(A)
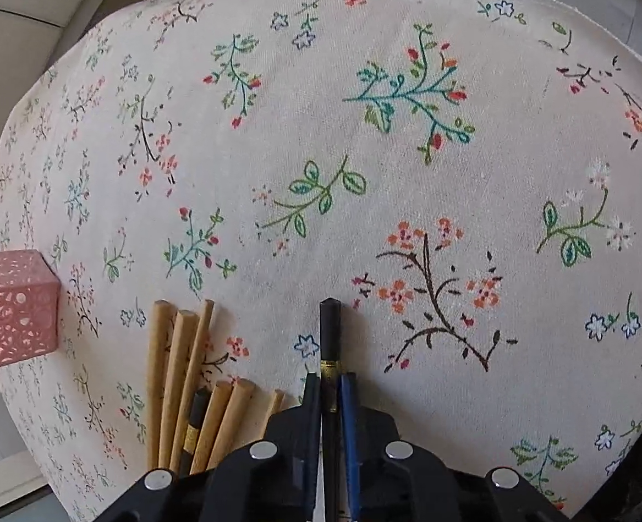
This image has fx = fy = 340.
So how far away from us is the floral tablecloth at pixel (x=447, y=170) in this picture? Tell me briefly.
It's about 10 centimetres away.

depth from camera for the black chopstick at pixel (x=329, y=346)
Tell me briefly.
Somewhere near 12 centimetres.

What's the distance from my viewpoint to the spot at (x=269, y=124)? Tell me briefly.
Approximately 13 centimetres.

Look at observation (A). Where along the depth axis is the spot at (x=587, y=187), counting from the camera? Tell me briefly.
8 centimetres.

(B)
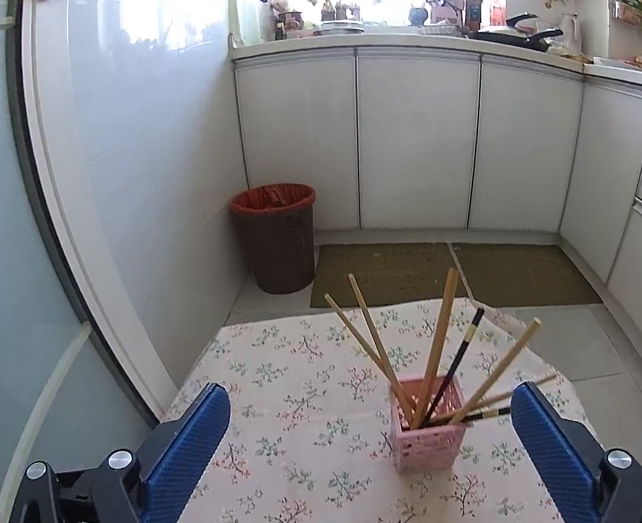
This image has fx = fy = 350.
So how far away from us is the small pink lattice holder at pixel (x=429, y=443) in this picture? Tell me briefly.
31 centimetres from the camera.

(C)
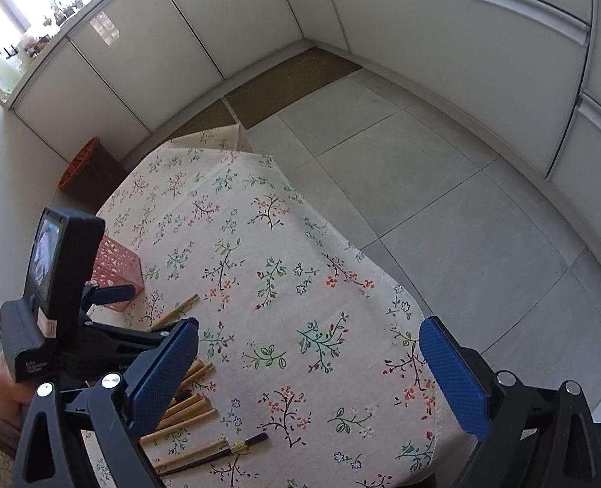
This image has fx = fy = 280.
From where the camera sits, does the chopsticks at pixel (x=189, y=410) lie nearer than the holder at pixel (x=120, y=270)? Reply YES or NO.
YES.

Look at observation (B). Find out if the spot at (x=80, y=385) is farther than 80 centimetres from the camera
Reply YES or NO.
NO.

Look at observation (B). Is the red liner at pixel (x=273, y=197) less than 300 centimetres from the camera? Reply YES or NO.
YES.

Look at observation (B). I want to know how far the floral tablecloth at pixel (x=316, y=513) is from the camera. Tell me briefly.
Approximately 31 centimetres.

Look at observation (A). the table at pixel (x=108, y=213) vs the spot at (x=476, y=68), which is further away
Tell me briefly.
The table at pixel (x=108, y=213) is the farther one.

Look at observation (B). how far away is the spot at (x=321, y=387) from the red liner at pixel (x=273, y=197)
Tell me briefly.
It comes to 81 centimetres.

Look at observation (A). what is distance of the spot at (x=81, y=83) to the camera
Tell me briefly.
That's 20 centimetres.

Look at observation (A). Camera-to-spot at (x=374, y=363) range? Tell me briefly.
Around 11 centimetres.

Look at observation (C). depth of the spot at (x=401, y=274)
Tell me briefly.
Depth: 49 centimetres.

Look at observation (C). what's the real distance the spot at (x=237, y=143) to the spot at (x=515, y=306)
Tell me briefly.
The distance is about 65 centimetres.

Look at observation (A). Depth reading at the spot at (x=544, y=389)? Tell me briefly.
I'd say 9 centimetres.

